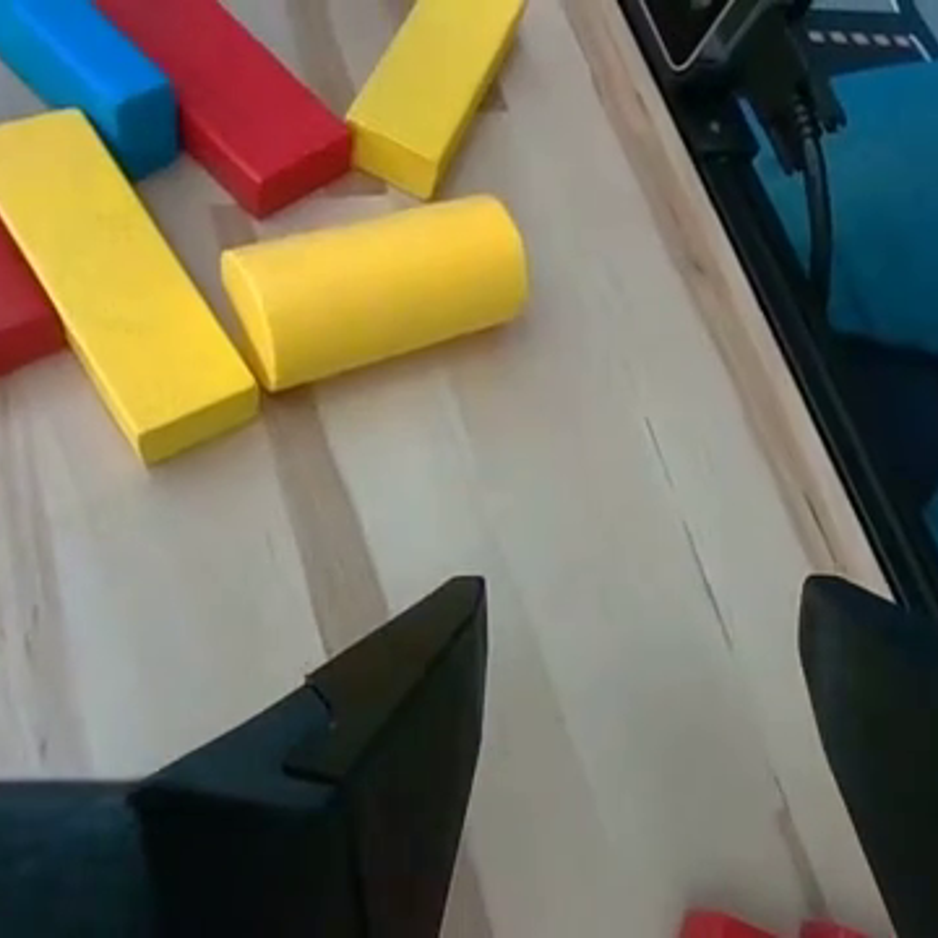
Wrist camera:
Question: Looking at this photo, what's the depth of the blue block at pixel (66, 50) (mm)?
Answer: Around 174 millimeters.

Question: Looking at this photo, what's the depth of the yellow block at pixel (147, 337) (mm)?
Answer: Around 164 millimeters.

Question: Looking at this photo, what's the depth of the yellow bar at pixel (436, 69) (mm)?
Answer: Around 217 millimeters.

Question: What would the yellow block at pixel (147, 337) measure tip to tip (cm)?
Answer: It's 7.8 centimeters long.

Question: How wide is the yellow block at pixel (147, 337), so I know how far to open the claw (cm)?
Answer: Best guess: 2.4 centimeters.

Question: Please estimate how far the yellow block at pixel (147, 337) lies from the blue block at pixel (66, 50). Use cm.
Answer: Somewhere around 6.6 centimeters.

